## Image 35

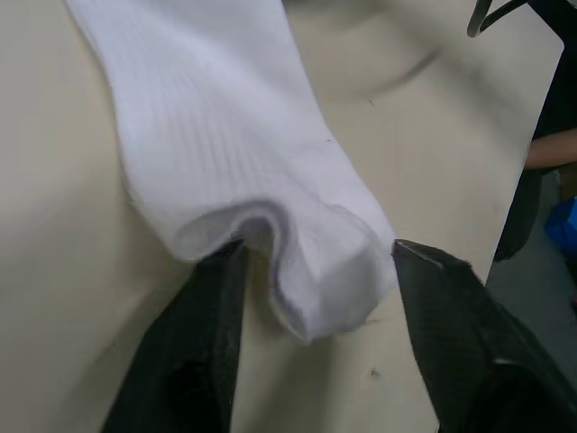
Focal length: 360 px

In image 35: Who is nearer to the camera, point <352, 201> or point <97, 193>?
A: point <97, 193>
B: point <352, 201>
A: point <97, 193>
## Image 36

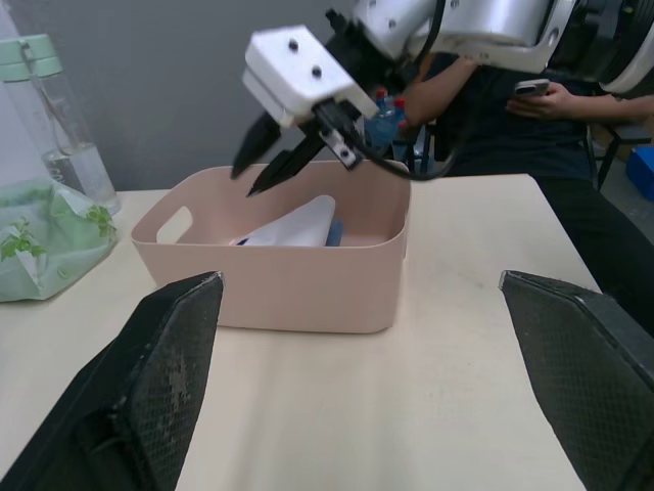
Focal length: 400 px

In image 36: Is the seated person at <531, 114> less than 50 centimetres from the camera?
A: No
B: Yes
A: No
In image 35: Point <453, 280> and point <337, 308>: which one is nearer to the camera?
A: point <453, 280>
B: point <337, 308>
A: point <453, 280>
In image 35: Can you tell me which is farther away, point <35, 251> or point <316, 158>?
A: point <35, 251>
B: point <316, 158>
B: point <316, 158>
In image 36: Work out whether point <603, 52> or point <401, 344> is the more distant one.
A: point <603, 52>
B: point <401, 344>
B: point <401, 344>
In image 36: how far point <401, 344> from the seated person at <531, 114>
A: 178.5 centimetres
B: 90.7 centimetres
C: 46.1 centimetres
B: 90.7 centimetres
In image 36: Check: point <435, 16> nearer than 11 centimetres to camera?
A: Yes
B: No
B: No
